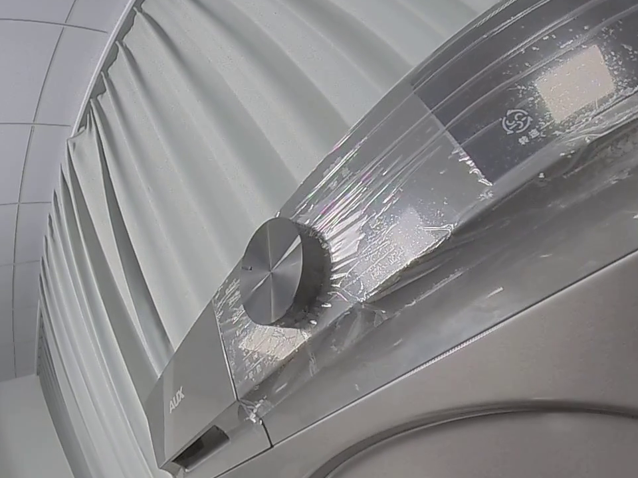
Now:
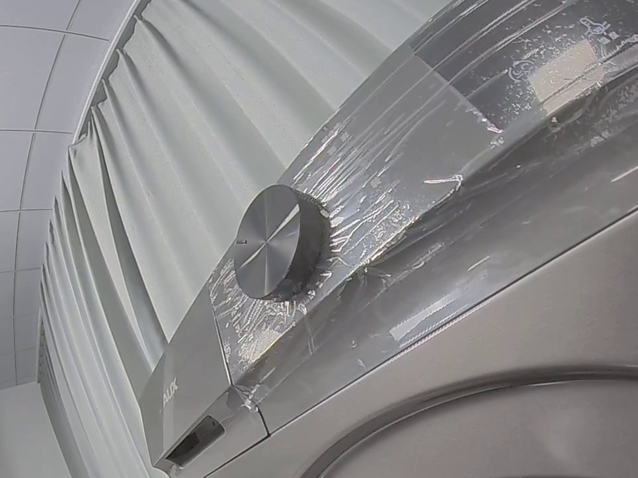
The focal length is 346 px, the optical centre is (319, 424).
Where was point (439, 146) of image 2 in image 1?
[435, 191]
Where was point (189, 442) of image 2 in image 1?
[194, 447]
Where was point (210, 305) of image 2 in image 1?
[215, 321]
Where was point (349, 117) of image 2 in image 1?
[351, 152]
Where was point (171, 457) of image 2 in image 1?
[177, 460]
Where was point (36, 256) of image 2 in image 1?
[36, 251]
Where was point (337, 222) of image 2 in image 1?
[337, 258]
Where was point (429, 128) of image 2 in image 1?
[426, 171]
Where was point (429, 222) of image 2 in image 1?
[422, 265]
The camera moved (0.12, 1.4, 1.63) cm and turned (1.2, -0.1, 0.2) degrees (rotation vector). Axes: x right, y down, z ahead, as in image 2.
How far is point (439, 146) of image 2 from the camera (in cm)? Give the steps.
Same point in image 1: (435, 191)
Lens distortion: too large to triangulate
Depth: about 10.7 cm
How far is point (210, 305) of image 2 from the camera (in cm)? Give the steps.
Same point in image 1: (215, 321)
Lens distortion: too large to triangulate
Depth: about 24.1 cm
